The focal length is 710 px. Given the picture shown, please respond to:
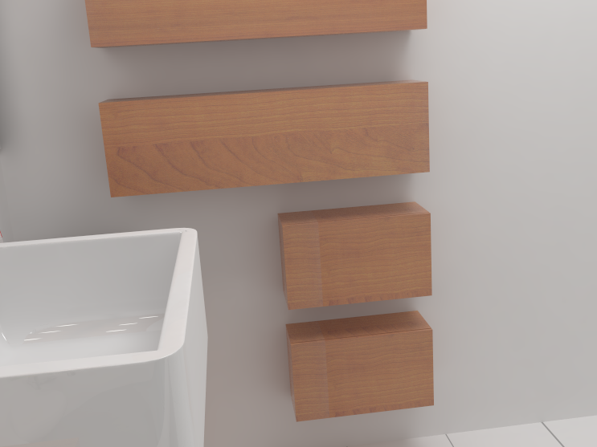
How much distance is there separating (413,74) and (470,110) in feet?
0.68

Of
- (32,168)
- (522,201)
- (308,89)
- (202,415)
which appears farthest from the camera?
(522,201)

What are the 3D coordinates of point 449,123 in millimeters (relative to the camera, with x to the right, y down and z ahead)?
(447, -295, 2101)

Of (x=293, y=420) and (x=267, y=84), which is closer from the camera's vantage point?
(x=267, y=84)

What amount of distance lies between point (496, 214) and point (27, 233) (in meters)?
1.39

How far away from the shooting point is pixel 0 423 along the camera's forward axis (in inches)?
31.9

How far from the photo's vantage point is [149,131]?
1854 mm

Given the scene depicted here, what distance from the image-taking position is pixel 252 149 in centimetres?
189

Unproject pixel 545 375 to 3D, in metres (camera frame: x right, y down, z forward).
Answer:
(0.82, 0.51, 2.33)

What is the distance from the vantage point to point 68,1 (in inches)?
75.4

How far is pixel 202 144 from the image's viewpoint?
6.15ft

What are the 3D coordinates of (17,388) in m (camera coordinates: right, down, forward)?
(-0.31, 0.18, 0.80)

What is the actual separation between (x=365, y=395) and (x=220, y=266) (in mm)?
574

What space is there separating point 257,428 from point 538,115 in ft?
4.27

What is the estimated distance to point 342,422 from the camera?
2.29 m

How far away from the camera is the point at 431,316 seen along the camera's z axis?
2237 mm

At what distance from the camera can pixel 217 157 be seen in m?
1.89

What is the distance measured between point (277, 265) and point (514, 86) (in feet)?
2.89

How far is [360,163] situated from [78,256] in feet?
2.71

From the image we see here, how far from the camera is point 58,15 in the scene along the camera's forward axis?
1.92 m

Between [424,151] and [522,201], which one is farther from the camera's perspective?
[522,201]

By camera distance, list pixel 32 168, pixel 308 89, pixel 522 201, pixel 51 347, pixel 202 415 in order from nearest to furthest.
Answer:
pixel 202 415 → pixel 51 347 → pixel 308 89 → pixel 32 168 → pixel 522 201

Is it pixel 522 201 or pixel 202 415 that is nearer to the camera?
pixel 202 415
